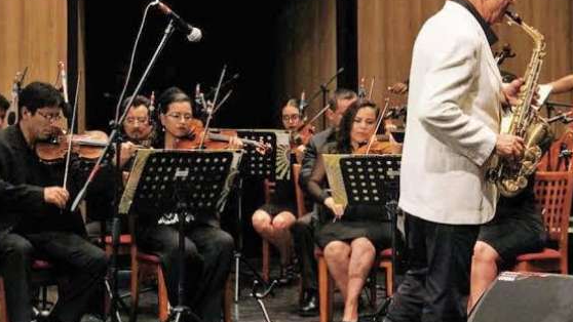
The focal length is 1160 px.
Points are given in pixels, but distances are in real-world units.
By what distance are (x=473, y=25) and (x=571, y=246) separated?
390 centimetres

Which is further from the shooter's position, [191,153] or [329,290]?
[329,290]

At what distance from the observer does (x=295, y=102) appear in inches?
391

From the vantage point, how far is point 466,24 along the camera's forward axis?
411 cm

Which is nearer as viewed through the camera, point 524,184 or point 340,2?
point 524,184

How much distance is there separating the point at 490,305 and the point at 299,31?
6.59 meters

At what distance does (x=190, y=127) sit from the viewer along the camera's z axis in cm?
689

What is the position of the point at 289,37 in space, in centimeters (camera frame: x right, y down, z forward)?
(3, -122, 1145)

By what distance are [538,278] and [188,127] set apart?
2572 millimetres

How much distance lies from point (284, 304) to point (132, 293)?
1.58 meters

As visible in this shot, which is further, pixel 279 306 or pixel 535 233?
pixel 279 306

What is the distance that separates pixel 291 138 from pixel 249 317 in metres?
2.13

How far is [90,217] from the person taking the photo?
8.26 metres

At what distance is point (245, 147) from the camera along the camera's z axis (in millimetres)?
7794

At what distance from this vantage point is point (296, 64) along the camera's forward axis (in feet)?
37.0

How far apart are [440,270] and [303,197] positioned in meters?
3.83

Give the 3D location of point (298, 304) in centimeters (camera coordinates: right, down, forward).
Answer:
(8, 96, 782)

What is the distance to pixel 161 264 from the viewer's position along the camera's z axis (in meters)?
6.34

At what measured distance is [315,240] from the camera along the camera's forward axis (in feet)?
22.8

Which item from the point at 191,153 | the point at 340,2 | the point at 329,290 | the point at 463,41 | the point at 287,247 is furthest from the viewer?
the point at 340,2

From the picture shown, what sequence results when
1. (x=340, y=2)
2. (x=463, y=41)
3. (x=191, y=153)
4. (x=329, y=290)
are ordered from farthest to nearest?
(x=340, y=2) > (x=329, y=290) > (x=191, y=153) > (x=463, y=41)

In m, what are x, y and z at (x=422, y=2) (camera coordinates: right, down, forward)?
(1.23, -1.44, 10.49)

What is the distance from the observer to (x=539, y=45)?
16.2 ft
